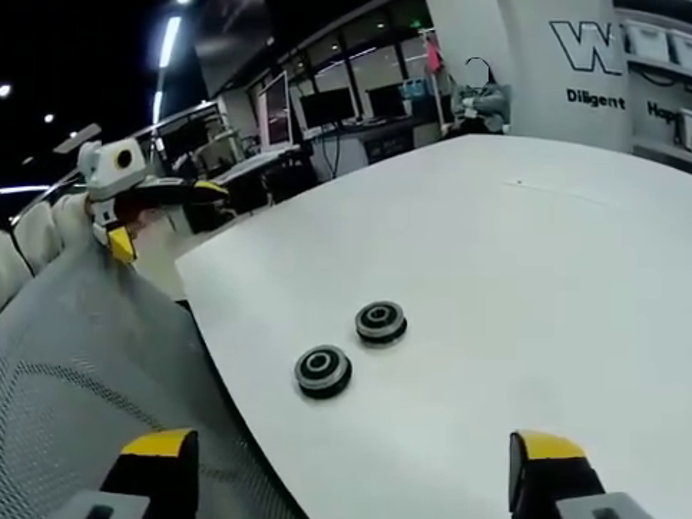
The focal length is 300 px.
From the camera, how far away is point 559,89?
5.031 feet

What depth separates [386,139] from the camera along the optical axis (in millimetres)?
2240

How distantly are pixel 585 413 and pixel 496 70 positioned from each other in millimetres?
2531

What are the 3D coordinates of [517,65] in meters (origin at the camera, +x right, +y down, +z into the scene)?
(1.279, -1.516, 1.673)

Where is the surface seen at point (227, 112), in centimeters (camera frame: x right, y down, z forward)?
(-198.4, -254.2, 444.4)

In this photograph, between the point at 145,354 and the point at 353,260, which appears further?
the point at 353,260

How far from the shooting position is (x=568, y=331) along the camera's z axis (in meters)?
0.20

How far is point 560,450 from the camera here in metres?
0.06

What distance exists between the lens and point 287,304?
13.26 inches

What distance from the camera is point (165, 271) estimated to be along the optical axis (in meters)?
2.68

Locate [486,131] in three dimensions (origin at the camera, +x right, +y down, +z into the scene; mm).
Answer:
(999, -948, 1884)

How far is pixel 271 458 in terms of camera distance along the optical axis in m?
0.17

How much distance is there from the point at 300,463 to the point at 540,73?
254.3cm

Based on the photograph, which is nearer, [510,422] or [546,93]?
[510,422]

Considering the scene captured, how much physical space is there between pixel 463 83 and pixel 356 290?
2525 mm

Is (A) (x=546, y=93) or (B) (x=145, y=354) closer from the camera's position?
(B) (x=145, y=354)

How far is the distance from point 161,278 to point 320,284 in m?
2.82

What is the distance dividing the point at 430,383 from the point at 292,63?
17.848 ft

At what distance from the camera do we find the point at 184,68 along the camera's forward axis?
3297 millimetres

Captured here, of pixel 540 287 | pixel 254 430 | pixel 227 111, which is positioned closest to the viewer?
pixel 254 430

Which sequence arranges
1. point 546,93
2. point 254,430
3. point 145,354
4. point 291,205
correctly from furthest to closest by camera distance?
point 546,93, point 291,205, point 145,354, point 254,430

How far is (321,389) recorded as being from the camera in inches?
7.99

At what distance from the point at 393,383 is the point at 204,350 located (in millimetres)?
251
